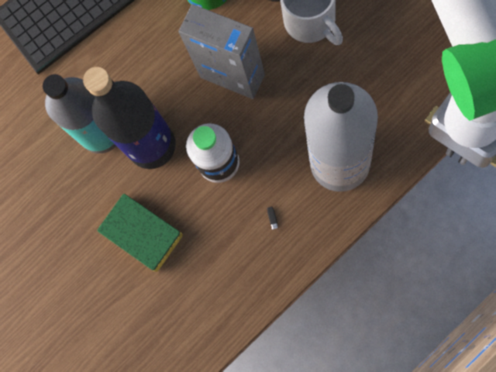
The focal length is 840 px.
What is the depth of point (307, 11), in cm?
129.3
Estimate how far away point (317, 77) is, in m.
1.273
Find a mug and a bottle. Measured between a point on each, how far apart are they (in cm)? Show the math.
Mug: at (311, 25), depth ~ 122.1 cm
Bottle: at (340, 135), depth ~ 98.4 cm
Offset in the image plane ~ 17.4 cm
Depth offset = 122.1 - 98.4 = 23.7 cm
Straight-line distance = sqrt(offset in the image plane**2 + depth offset**2) = sqrt(17.4**2 + 23.7**2) = 29.4 cm
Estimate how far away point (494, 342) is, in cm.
115.6
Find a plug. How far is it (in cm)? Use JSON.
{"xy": [272, 217], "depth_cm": 122.9}
